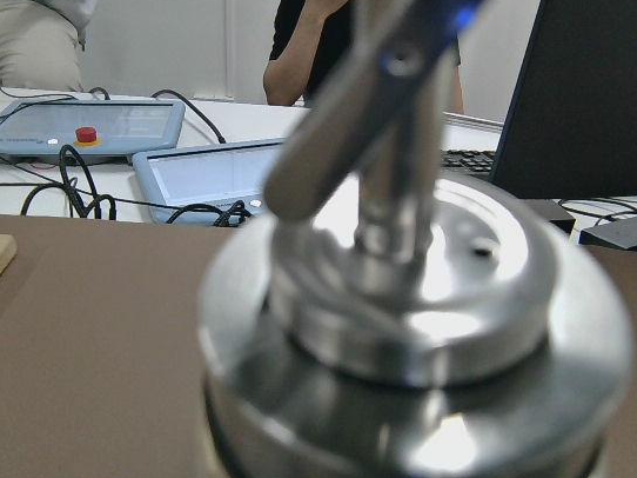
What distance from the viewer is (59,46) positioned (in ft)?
4.220

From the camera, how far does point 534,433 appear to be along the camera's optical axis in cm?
11.2

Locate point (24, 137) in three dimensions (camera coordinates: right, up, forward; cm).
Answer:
(-44.8, 15.5, 83.2)

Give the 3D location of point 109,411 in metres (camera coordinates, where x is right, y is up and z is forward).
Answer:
(-0.120, -0.099, 0.309)

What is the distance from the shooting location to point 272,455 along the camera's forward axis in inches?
4.54

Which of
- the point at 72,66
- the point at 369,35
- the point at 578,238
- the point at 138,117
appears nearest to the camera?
the point at 369,35

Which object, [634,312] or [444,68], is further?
[634,312]

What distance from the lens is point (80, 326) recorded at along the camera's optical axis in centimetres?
36.9

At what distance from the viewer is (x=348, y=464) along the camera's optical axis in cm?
10.9

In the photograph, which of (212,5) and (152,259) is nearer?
(152,259)

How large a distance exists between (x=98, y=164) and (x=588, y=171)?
0.666 meters

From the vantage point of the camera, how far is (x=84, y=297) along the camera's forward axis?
15.56 inches

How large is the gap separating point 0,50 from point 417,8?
56.22 inches

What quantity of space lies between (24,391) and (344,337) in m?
0.279

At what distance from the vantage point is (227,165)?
2.603 feet

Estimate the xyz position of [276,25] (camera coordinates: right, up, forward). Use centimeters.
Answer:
(-11.0, 56.4, 145.4)

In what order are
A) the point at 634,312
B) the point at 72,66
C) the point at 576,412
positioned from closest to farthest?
the point at 576,412 → the point at 634,312 → the point at 72,66

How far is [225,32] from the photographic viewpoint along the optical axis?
87.50 inches

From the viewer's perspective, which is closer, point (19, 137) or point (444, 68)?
point (444, 68)

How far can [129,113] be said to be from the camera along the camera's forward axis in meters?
0.949

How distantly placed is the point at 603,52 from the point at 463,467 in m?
0.461

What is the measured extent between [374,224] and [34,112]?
0.967 metres
